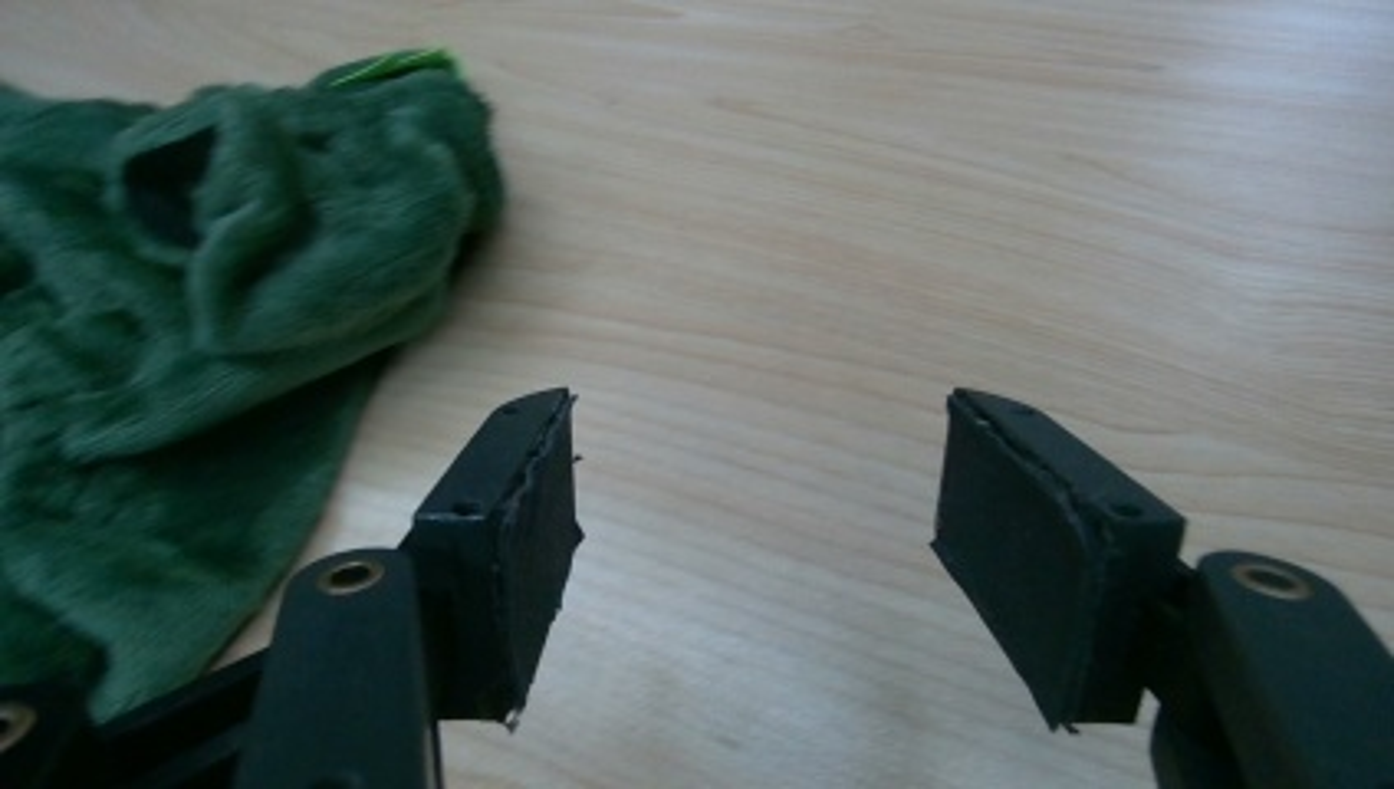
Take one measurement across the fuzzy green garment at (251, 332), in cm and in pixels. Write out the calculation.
Physical span ≈ 11.8 cm
Edge pixels: (251, 87), (251, 613)
Span in the image = 613 - 87 = 526 px
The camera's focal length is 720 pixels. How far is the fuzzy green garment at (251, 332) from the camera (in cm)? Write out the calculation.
Depth = focal length · physical span / span in the image = 720 · 11.8 / 526 = 16.2 cm
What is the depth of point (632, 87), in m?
0.257
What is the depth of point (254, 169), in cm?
15.5
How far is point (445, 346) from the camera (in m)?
0.190
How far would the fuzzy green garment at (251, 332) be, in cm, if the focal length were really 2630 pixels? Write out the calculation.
Depth = focal length · physical span / span in the image = 2630 · 11.8 / 526 = 59.0 cm
